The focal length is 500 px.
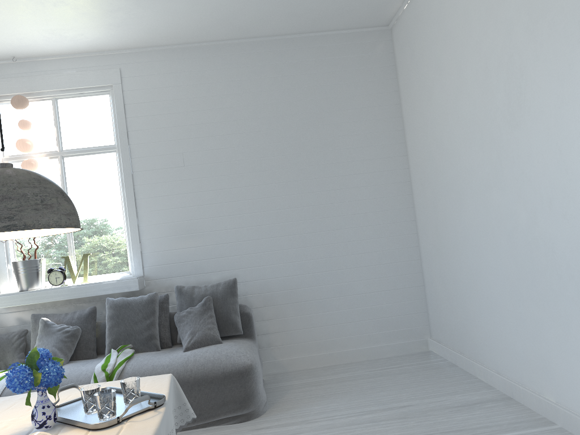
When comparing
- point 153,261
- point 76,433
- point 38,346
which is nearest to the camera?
point 76,433

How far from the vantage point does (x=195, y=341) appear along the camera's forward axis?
4.53 meters

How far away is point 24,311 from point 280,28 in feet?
13.3

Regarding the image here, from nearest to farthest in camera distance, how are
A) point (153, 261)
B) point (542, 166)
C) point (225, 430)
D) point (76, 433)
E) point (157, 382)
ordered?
point (76, 433)
point (157, 382)
point (542, 166)
point (225, 430)
point (153, 261)

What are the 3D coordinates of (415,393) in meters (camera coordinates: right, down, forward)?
(1.05, 1.41, 4.22)

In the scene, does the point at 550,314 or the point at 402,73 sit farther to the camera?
the point at 402,73

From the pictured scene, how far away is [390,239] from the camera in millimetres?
5632

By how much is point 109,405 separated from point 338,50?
4.61 meters

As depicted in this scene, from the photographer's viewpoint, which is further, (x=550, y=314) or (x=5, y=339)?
(x=5, y=339)

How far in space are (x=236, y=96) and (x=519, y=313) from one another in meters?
3.60

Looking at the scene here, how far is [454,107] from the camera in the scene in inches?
170

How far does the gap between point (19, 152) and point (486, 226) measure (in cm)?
477

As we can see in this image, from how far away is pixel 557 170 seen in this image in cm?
301

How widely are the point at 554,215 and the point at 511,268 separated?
27.6 inches

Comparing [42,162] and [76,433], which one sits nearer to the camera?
[76,433]

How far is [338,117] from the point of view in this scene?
5632 mm

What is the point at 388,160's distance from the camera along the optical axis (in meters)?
5.66

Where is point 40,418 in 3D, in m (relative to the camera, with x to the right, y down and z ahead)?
(-1.10, 0.84, 2.21)

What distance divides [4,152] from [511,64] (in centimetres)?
499

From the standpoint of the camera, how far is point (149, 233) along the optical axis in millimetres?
5425

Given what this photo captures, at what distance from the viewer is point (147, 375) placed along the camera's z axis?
4103 mm

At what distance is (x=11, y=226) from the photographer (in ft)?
6.63

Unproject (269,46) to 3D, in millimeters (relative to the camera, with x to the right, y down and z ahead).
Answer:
(-230, -2005, 5596)
